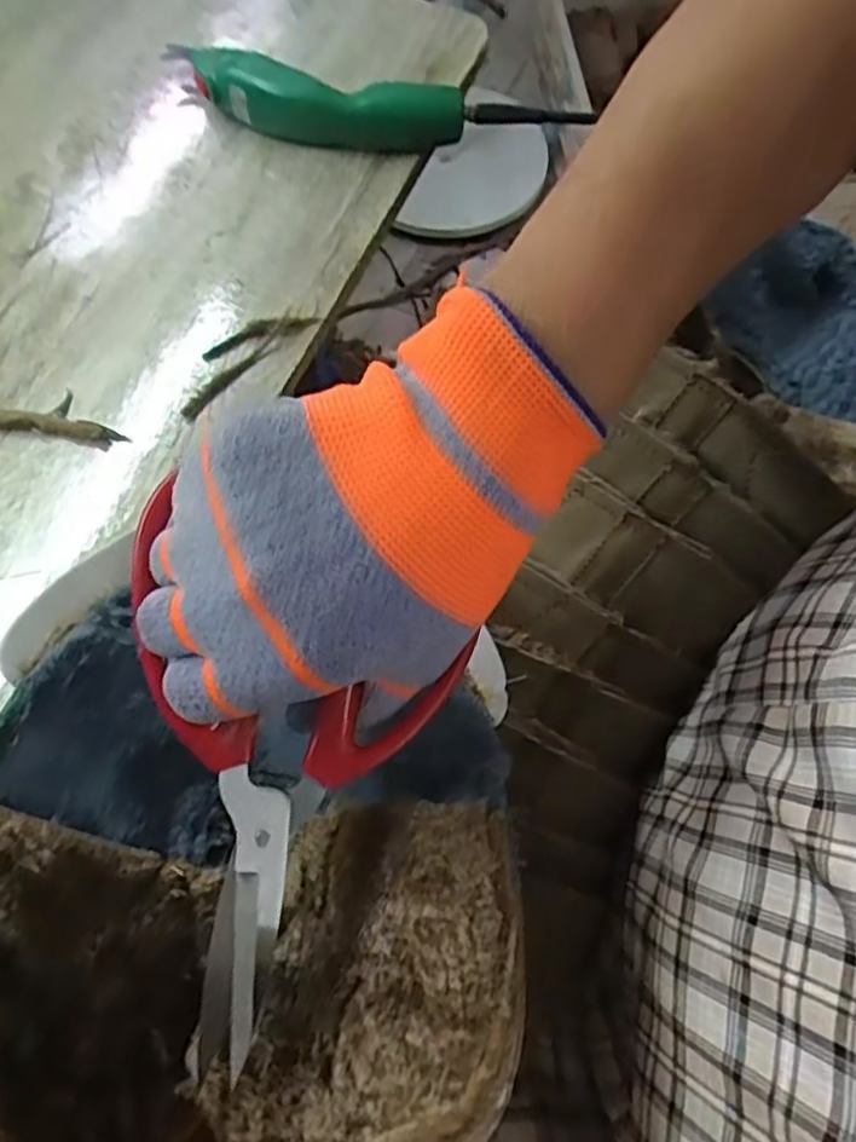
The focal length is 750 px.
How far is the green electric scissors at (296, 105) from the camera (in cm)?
58.4
